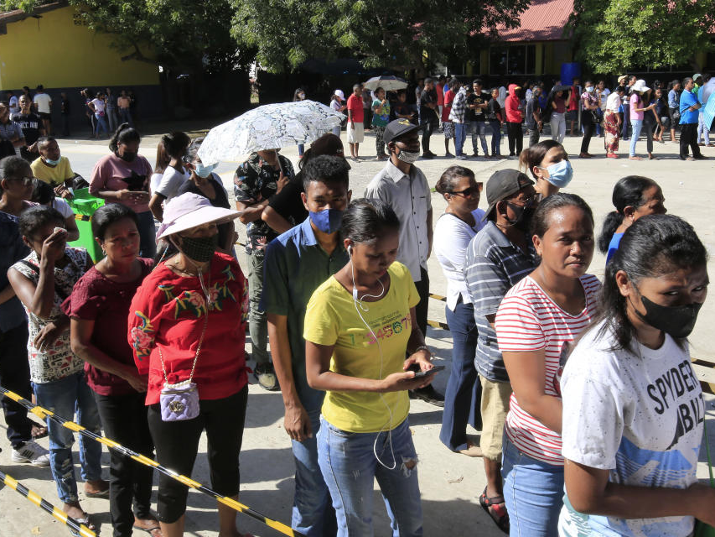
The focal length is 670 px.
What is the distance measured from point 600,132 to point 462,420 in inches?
765

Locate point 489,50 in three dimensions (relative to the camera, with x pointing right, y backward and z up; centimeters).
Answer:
(613, -3128, 1008)

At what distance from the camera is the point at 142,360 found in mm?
3276

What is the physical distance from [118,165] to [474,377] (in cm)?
425

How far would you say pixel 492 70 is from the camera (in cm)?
3243

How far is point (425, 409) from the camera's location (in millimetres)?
5216

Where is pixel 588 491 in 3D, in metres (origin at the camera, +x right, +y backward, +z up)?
(0.67, -1.95, -0.64)

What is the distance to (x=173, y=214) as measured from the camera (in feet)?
10.5

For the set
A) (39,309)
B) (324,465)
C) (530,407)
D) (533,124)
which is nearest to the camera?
(530,407)

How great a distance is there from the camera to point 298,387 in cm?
334

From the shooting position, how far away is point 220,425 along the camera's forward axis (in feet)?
10.9

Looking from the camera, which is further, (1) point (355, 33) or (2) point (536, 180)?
(1) point (355, 33)

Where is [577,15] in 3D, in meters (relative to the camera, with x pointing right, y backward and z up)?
(8.20, -25.19, 9.40)

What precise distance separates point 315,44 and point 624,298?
76.1ft

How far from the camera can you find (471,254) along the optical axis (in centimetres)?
358

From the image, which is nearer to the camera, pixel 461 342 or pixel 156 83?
pixel 461 342

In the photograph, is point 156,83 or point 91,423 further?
point 156,83

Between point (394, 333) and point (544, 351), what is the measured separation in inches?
26.1

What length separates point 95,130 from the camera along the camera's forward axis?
85.5 ft

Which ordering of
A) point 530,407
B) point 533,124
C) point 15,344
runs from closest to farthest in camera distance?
point 530,407
point 15,344
point 533,124

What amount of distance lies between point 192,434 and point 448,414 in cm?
190

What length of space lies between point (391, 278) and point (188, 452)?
133cm

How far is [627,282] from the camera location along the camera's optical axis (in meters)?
1.98
